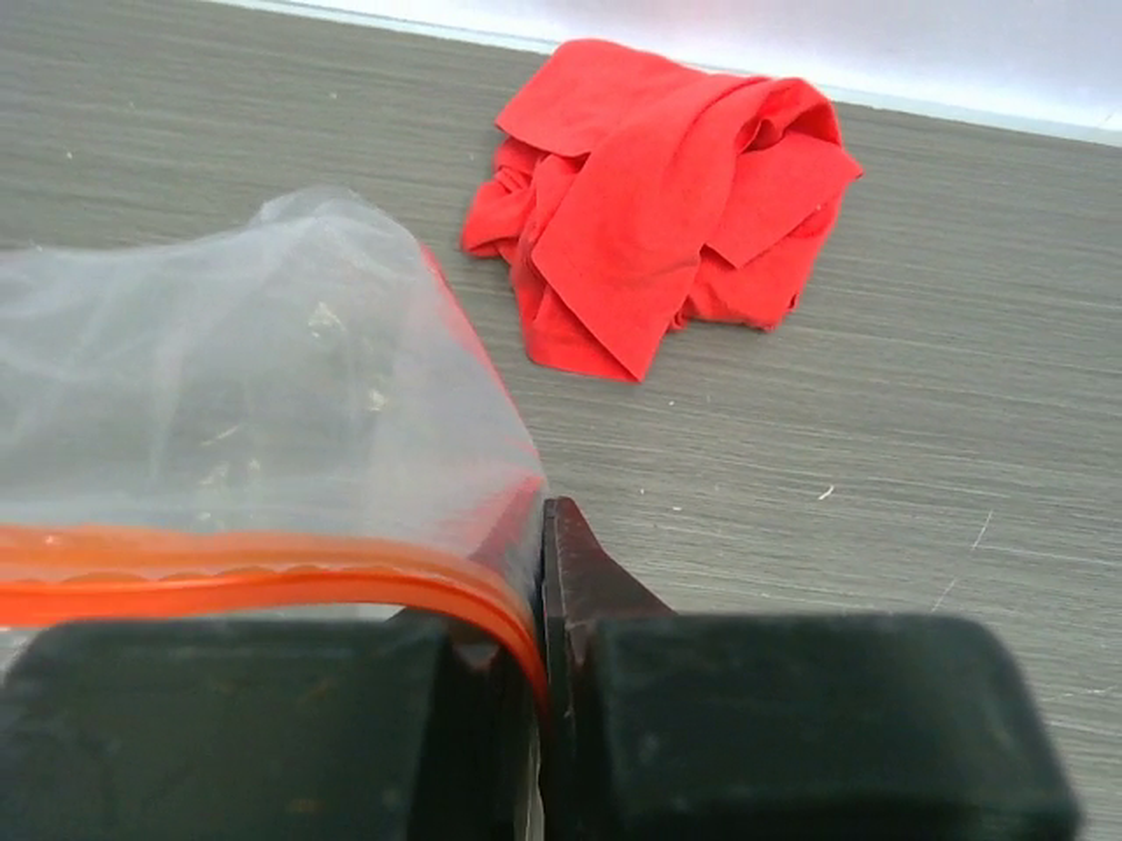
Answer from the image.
(1) How wide does the red cloth at pixel (663,193) measure?
Solution: The red cloth at pixel (663,193): about 7.8 inches.
